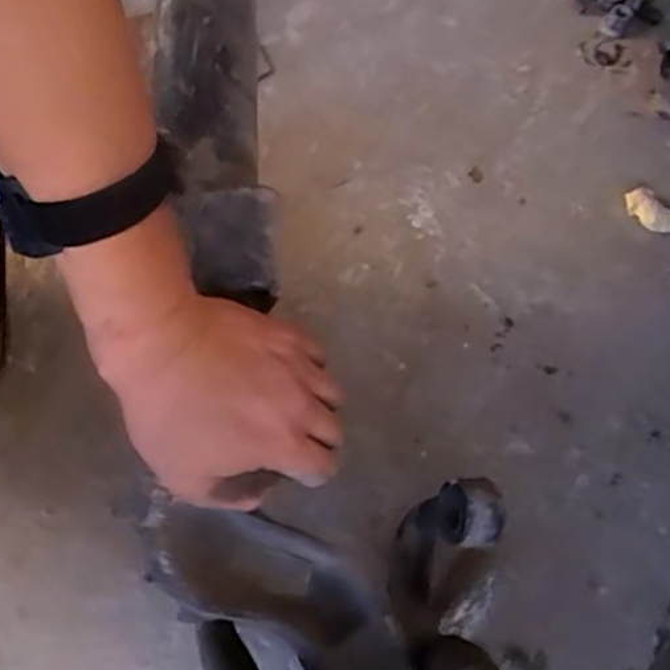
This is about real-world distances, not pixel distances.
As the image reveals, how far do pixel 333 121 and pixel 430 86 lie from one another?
4.04 inches

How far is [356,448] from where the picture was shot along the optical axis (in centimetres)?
58.8

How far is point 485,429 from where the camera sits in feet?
1.936

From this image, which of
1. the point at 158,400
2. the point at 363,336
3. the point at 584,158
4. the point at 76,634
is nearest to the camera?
the point at 158,400

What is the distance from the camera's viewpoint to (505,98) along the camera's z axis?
0.710 meters

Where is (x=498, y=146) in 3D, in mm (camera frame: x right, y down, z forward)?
(151, -174, 685)

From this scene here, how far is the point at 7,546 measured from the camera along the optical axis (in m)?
0.549

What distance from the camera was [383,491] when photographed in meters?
0.574

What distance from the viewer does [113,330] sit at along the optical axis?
34.0 centimetres

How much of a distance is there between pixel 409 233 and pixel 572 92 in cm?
23.2

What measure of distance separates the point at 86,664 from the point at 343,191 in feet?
1.414

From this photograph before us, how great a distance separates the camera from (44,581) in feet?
1.767

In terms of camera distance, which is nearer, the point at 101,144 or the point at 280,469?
the point at 101,144

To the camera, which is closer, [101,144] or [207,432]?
[101,144]

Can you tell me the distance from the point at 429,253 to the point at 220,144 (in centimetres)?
25.1

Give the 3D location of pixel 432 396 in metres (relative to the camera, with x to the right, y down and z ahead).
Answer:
(0.079, 0.050, 0.601)

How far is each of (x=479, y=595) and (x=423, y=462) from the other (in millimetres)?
114

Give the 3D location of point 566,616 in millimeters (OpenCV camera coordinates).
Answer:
(167, 204, 532)

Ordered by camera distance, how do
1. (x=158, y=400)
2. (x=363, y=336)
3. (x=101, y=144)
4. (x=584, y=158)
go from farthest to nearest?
(x=584, y=158) > (x=363, y=336) > (x=158, y=400) > (x=101, y=144)

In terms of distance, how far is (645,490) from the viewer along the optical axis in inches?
22.72

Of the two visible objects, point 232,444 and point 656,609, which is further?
point 656,609

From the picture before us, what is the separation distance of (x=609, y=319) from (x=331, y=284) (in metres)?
0.239

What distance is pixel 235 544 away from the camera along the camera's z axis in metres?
0.411
